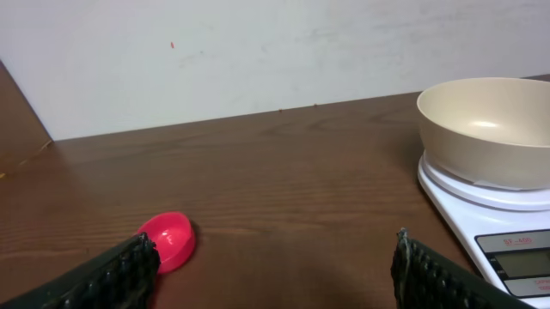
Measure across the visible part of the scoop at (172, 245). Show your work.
Real size ≈ 6.2 cm
Edge pixels: (157, 215), (182, 264)
Size in the image = √((182 - 157)² + (264 - 215)²) = 55 px
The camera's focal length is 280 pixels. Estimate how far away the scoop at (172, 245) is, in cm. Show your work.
Depth = focal length · real size / size in the image = 280 · 6.2 / 55 = 31.6 cm
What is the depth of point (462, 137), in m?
0.248
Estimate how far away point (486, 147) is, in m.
0.237
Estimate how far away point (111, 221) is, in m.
0.370
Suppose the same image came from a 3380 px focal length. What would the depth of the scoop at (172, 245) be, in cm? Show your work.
Depth = focal length · real size / size in the image = 3380 · 6.2 / 55 = 381.0 cm
